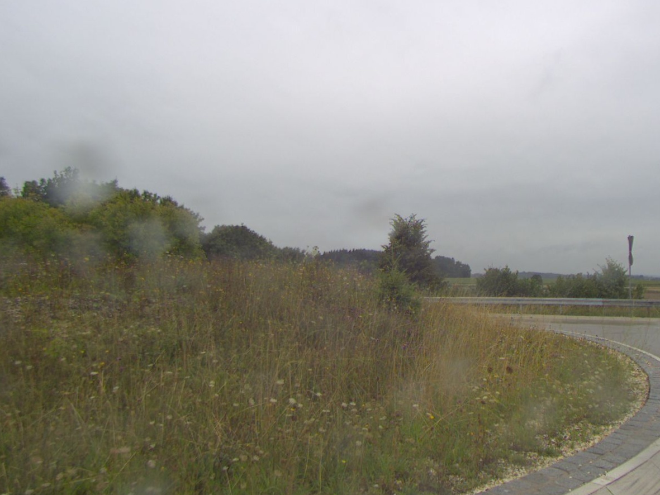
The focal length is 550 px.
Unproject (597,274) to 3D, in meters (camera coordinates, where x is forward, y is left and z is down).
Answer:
(30.48, -15.16, 1.48)

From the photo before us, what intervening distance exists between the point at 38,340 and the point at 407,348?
13.6 feet

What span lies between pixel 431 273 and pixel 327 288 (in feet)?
93.0

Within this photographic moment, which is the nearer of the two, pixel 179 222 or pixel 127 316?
pixel 127 316

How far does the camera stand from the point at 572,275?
30414 mm

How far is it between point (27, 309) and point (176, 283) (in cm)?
258

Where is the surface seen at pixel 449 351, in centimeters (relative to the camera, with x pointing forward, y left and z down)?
(708, -156, 130)

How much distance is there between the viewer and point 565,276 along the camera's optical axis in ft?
102

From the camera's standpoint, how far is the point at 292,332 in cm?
712

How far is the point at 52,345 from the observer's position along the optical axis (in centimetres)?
523

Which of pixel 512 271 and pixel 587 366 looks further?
pixel 512 271

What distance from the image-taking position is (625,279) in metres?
26.0

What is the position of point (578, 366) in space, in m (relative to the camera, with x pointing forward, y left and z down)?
(7.66, -3.55, 1.63)

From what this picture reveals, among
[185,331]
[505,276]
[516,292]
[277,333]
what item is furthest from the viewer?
[505,276]

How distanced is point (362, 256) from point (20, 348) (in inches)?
255

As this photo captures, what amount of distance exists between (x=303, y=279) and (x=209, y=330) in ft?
14.3

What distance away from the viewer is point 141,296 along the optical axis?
748 cm

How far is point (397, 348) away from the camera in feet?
21.5

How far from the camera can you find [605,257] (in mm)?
30113

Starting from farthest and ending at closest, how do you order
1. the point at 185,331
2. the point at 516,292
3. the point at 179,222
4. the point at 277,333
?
the point at 516,292
the point at 179,222
the point at 277,333
the point at 185,331

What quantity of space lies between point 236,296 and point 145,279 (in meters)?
1.69

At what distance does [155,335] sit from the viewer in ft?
19.7
